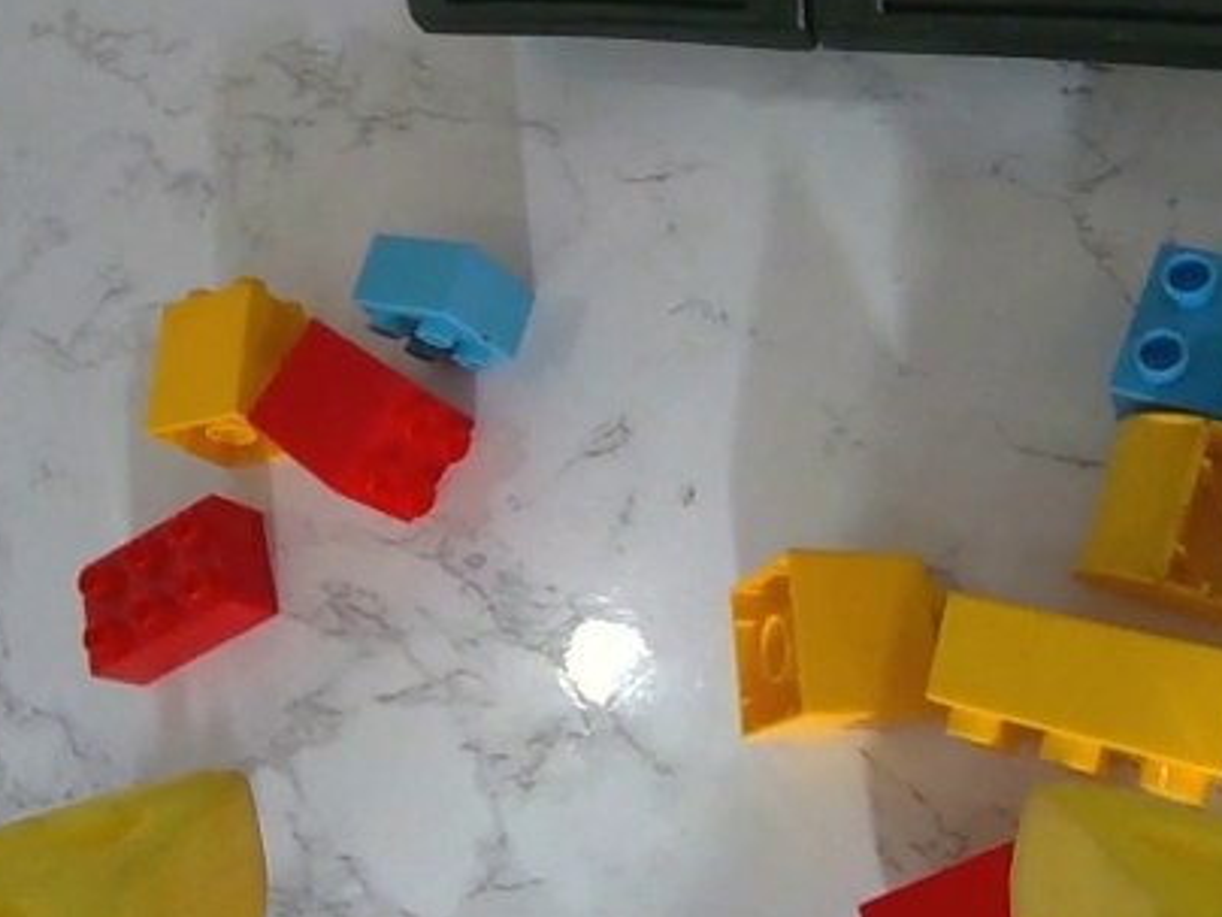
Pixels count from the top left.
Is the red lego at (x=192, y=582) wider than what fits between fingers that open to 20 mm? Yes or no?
yes

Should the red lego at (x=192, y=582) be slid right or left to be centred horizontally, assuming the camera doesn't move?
right

